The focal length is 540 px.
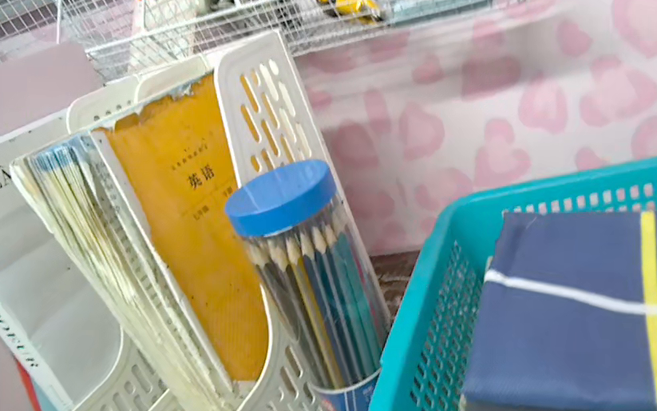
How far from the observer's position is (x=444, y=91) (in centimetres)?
58.9

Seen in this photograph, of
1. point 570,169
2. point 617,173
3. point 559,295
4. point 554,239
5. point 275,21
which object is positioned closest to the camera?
point 559,295

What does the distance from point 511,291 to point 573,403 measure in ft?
0.262

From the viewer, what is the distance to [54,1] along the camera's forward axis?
0.734m

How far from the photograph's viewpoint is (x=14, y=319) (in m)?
0.428

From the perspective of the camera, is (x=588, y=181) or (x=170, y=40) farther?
(x=170, y=40)

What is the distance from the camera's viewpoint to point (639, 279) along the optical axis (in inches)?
12.15

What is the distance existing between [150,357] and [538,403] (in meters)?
0.270

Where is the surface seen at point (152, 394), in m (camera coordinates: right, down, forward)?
(-0.147, 0.154, 0.494)

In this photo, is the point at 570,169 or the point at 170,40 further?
the point at 570,169

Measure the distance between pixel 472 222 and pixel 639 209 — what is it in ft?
0.450

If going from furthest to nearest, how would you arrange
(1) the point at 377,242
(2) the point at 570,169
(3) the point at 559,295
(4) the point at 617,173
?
(1) the point at 377,242
(2) the point at 570,169
(4) the point at 617,173
(3) the point at 559,295

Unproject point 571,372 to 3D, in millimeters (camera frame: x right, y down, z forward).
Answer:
(131, 84, 268)

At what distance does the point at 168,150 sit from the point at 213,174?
36 mm

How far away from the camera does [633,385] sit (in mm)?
248

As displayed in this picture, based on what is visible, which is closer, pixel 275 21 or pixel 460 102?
pixel 275 21

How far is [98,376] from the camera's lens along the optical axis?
1.536 feet

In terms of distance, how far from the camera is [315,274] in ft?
1.081

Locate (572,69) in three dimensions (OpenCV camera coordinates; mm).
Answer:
(248, -128, 516)

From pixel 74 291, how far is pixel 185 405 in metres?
0.122

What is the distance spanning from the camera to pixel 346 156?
0.681 m

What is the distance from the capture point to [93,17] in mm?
741

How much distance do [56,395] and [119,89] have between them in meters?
0.240
